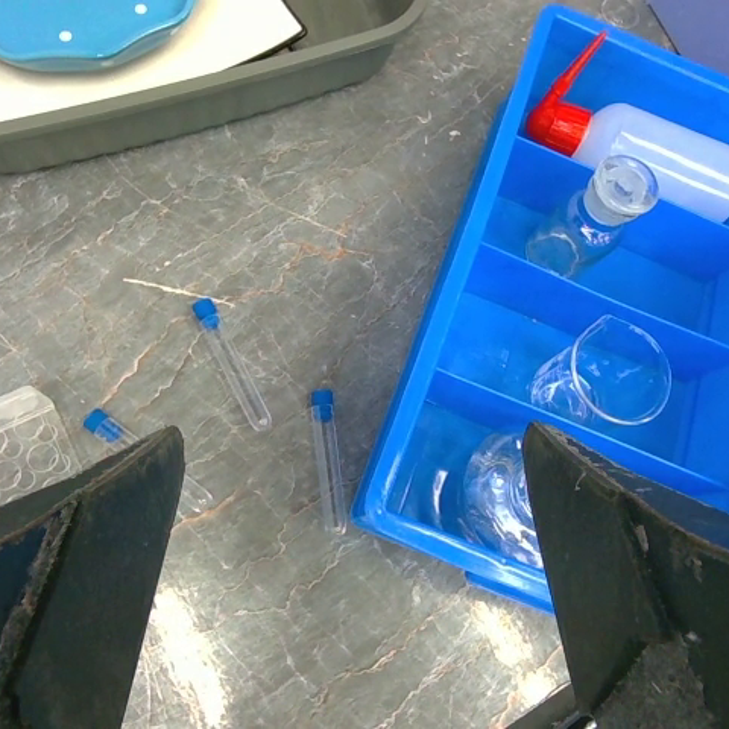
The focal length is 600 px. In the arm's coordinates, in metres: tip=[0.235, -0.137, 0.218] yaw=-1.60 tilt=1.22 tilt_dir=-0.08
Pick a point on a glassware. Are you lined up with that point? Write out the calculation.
Glassware: pixel (582, 231)
Spot straight below the gripper: (307, 518)
Offset right in the image ≈ 0.158 m
Offset up in the image ≈ 0.165 m
Image right, in the arm's axes = (cos(yaw), sin(yaw)) = (cos(-1.60), sin(-1.60)) = (-0.029, -1.000)
Image up, in the arm's axes = (-sin(yaw), cos(yaw)) = (1.000, -0.029)
Move = offset right · image right + offset up · image up = 0.158 · (-0.029, -1.000) + 0.165 · (1.000, -0.029) = (0.160, -0.163) m
Goal = tip + move = (0.235, -0.137) + (0.160, -0.163) = (0.395, -0.300) m
Length of the move = √(0.160² + (-0.163)²) = 0.228 m
Lined up (within 0.02 m)? 0.228 ≥ 0.02, so no
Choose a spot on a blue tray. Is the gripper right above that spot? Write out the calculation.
Blue tray: pixel (713, 289)
Spot straight below the gripper: (307, 518)
Offset right in the image ≈ 0.277 m
Offset up in the image ≈ 0.155 m
Image right, in the arm's axes = (cos(yaw), sin(yaw)) = (cos(-1.60), sin(-1.60)) = (-0.029, -1.000)
Image up, in the arm's axes = (-sin(yaw), cos(yaw)) = (1.000, -0.029)
Move = offset right · image right + offset up · image up = 0.277 · (-0.029, -1.000) + 0.155 · (1.000, -0.029) = (0.147, -0.281) m
Goal = tip + move = (0.235, -0.137) + (0.147, -0.281) = (0.382, -0.418) m
Length of the move = √(0.147² + (-0.281)²) = 0.317 m
Lined up (within 0.02 m)? 0.317 ≥ 0.02, so no
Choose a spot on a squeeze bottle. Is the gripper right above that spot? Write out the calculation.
Squeeze bottle: pixel (703, 175)
Spot straight below the gripper: (307, 518)
Offset right in the image ≈ 0.252 m
Offset up in the image ≈ 0.216 m
Image right, in the arm's axes = (cos(yaw), sin(yaw)) = (cos(-1.60), sin(-1.60)) = (-0.029, -1.000)
Image up, in the arm's axes = (-sin(yaw), cos(yaw)) = (1.000, -0.029)
Move = offset right · image right + offset up · image up = 0.252 · (-0.029, -1.000) + 0.216 · (1.000, -0.029) = (0.209, -0.258) m
Goal = tip + move = (0.235, -0.137) + (0.209, -0.258) = (0.444, -0.395) m
Length of the move = √(0.209² + (-0.258)²) = 0.332 m
Lined up (within 0.02 m)? 0.332 ≥ 0.02, so no
